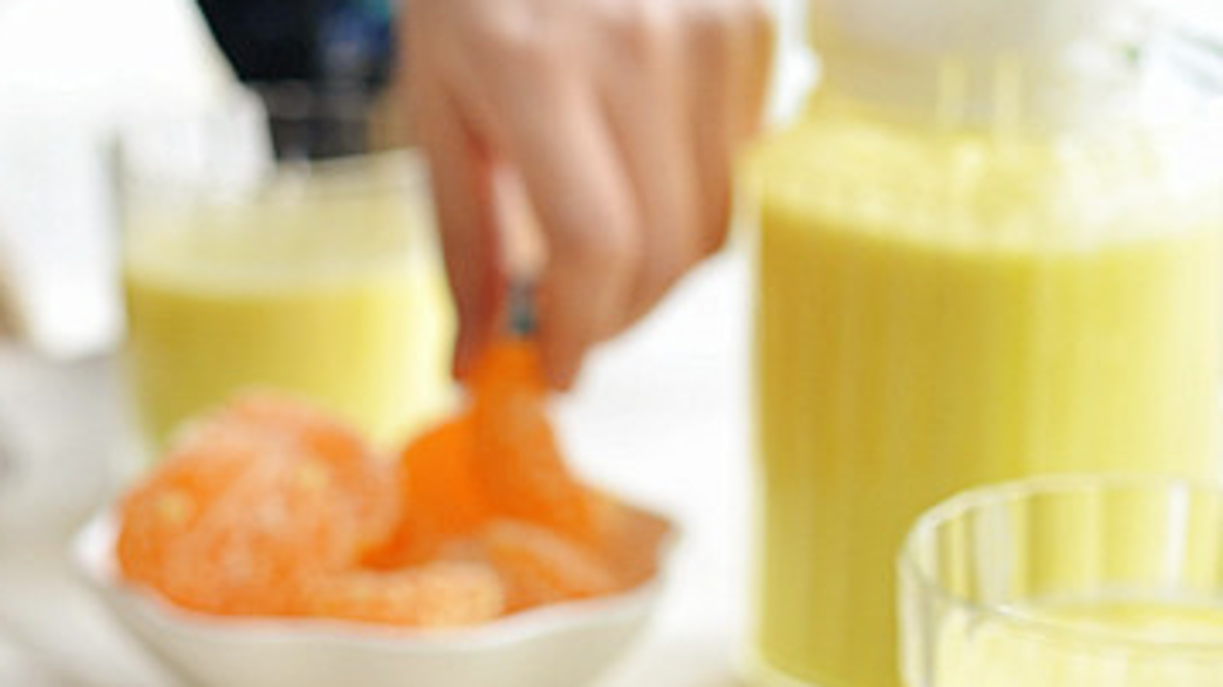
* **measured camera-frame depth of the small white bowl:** 36.8 inches
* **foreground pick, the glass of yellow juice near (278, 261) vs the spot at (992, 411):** The spot at (992, 411)
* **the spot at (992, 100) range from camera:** 37.3 inches
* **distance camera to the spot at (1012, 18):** 36.8 inches
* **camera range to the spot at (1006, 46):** 37.0 inches
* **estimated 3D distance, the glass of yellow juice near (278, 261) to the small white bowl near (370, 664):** 8.7 inches
